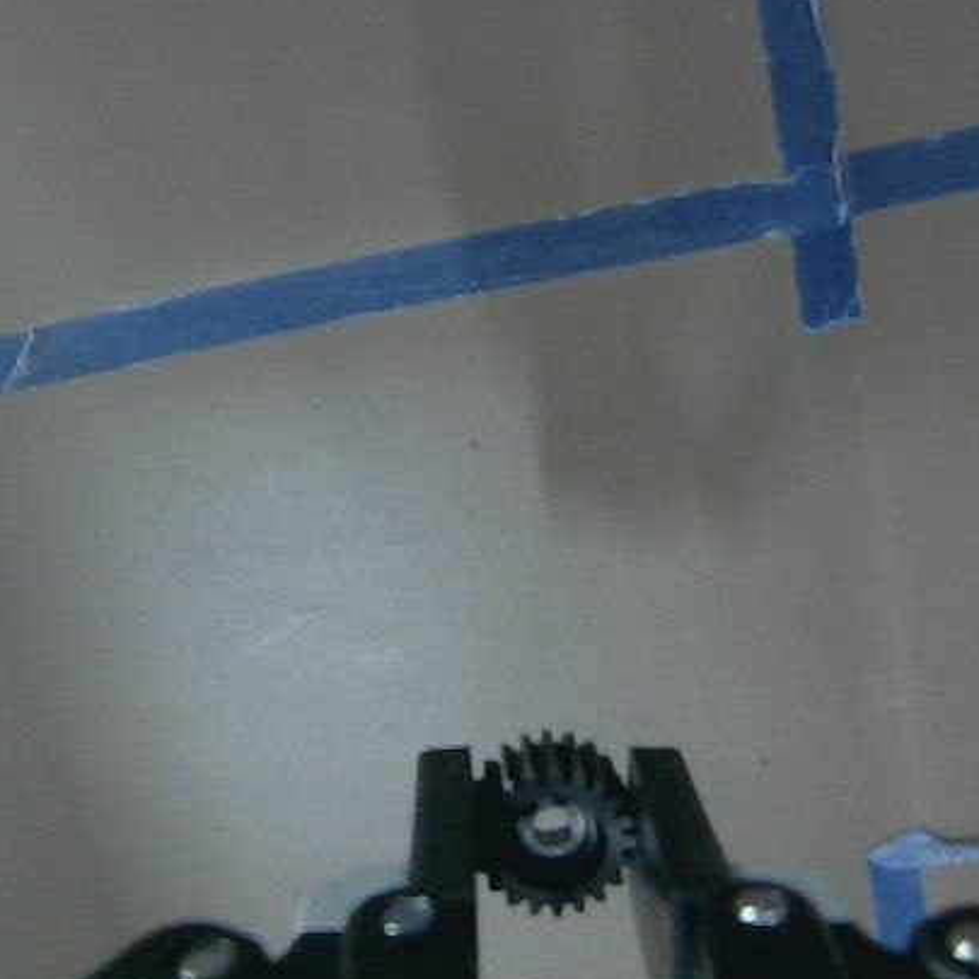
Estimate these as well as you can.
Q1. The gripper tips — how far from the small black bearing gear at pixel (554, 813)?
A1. Around 1.6 cm to the small black bearing gear at pixel (554, 813).

